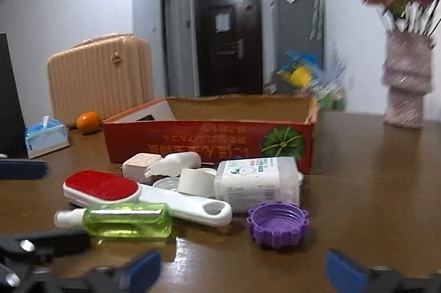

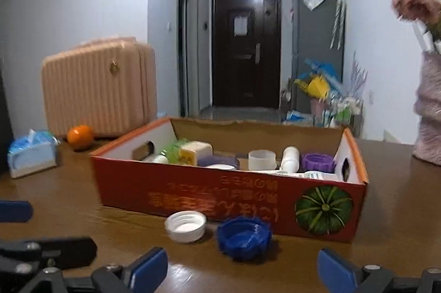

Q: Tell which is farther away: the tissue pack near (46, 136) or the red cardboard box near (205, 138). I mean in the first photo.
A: tissue pack
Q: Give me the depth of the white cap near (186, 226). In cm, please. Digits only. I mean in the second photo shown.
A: 29.8
